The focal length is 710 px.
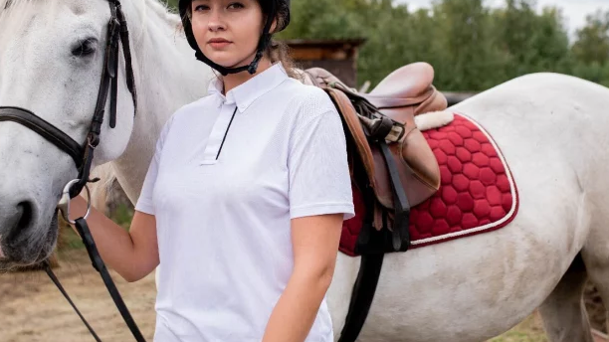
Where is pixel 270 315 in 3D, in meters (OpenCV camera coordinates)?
(-0.06, 0.26, 1.27)

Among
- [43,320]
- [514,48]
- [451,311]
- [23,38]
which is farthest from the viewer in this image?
[514,48]

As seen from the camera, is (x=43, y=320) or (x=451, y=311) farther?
(x=43, y=320)

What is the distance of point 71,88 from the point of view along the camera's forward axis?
165cm

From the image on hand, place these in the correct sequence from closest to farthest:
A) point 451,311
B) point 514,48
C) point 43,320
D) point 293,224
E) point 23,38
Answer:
point 293,224 < point 23,38 < point 451,311 < point 43,320 < point 514,48

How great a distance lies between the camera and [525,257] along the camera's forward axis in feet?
7.82

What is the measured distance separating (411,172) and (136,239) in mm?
965

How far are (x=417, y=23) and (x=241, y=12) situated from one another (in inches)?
733

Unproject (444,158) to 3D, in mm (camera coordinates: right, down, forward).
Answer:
(469, -42, 2378)

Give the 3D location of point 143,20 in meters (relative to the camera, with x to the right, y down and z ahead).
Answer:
(-0.44, -0.41, 1.94)

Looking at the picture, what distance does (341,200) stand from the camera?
124 cm

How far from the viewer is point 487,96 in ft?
9.19

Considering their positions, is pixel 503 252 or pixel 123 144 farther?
pixel 503 252

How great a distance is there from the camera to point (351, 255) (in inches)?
80.4

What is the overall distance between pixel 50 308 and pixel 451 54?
1412 centimetres

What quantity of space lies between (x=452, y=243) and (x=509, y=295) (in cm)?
33

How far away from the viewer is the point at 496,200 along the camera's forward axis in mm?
2353

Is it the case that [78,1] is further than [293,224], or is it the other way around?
[78,1]

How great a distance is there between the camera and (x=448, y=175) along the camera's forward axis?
2.33m

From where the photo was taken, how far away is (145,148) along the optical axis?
201 cm

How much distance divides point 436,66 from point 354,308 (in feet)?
54.6

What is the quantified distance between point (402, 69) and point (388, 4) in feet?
93.4

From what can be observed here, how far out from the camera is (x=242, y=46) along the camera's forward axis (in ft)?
4.38
